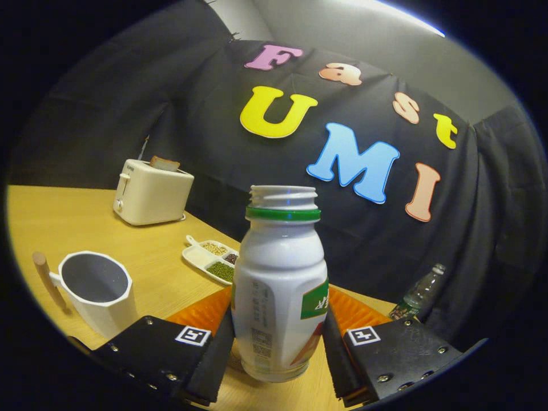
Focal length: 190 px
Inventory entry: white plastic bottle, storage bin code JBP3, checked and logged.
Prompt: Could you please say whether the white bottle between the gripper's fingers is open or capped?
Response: The white bottle is open, with no cap on it.

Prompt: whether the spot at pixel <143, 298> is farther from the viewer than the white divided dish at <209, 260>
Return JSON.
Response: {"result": false}

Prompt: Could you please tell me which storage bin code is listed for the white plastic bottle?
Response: The storage bin code listed for the white plastic bottle is JBP3.

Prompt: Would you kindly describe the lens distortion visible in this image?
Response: Strong fisheye distortion

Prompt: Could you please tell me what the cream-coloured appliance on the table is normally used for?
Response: Toasting bread

